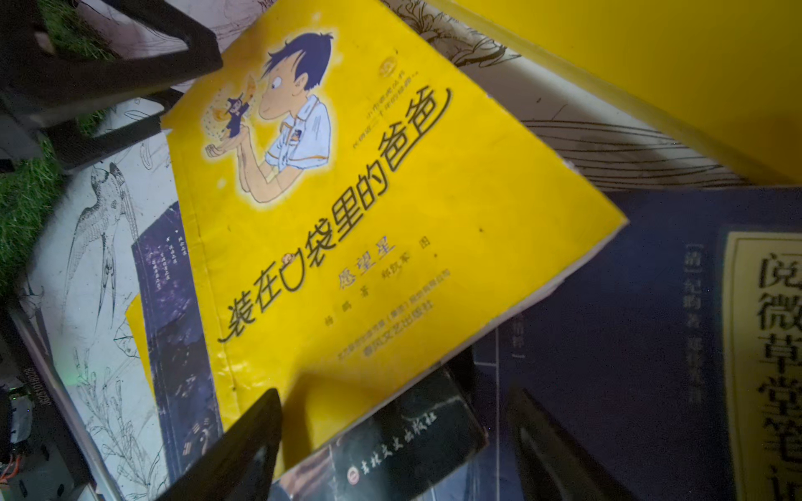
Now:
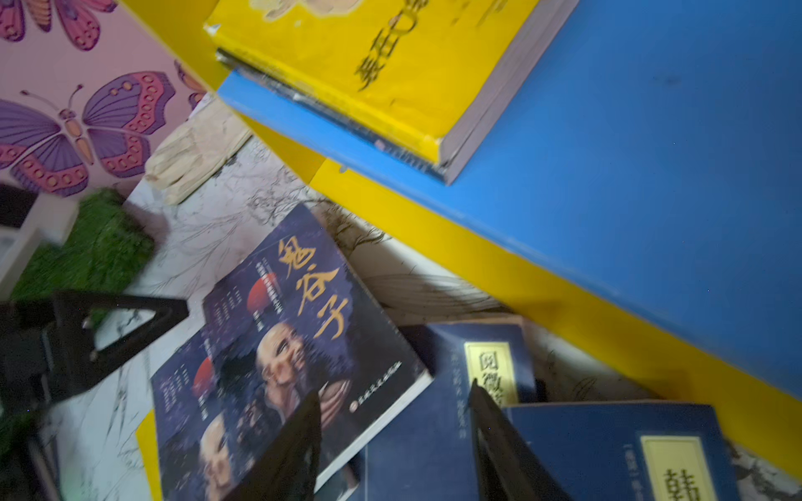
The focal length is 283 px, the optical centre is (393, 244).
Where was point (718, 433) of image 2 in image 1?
out of view
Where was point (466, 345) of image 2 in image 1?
[731, 236]
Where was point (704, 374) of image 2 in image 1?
out of view
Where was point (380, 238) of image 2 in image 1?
[497, 56]
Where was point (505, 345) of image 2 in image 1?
out of view
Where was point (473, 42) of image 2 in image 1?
out of view
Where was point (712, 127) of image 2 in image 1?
out of view
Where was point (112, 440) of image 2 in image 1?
[104, 320]
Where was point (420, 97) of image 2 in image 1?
out of view
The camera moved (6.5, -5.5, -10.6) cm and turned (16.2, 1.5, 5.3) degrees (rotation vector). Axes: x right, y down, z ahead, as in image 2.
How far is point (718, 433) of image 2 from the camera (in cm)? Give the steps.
Same point in image 1: out of view, so can't triangulate
Depth by eye ≈ 16.2 cm
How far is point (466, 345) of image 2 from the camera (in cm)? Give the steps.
Same point in image 1: (731, 236)
Lens distortion: small
Without the rotation = (731, 236) rotated by (-16.2, -1.5, -5.3) degrees = (720, 285)
Shift in x = 720 - 466 = 254 px
Pixels from centre = 720 - 393 = 327 px
Depth = (focal length × move right - pixels from centre × move ahead) / shift = (283 × 6.5 - 327 × (-10.6)) / 254 = (1839.5 - (-3466.2)) / 254 = 5305.7 / 254 = 20.9 cm
